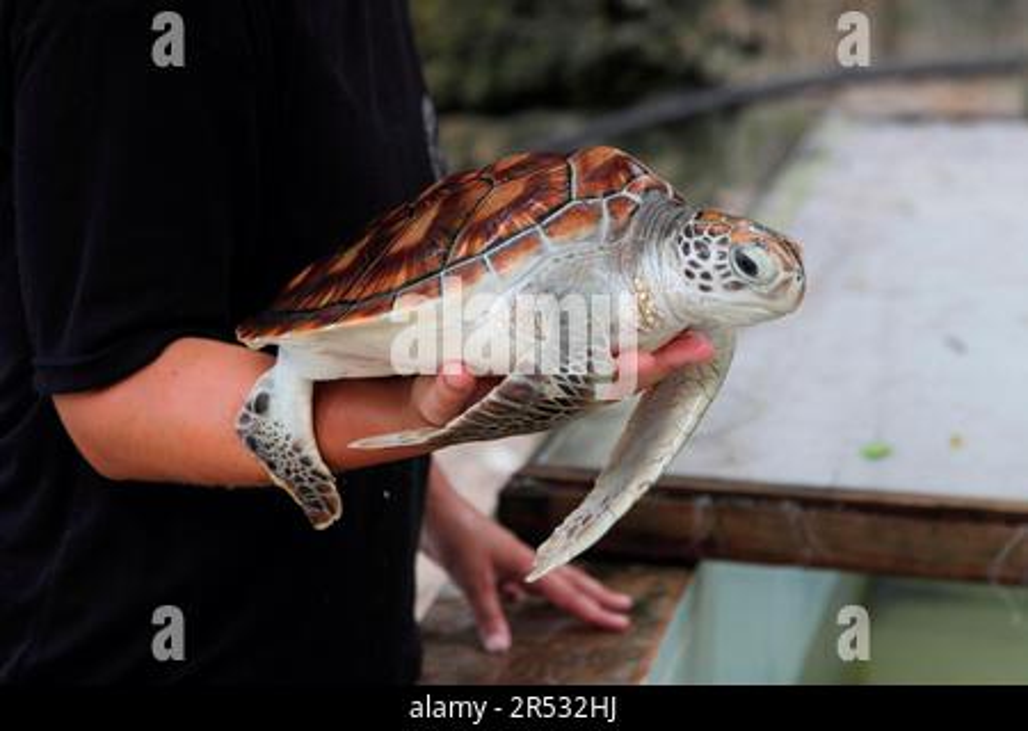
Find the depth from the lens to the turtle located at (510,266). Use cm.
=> 129.5 centimetres
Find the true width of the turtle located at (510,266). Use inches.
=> 9.5 inches
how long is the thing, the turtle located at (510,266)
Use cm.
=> 34.0 centimetres
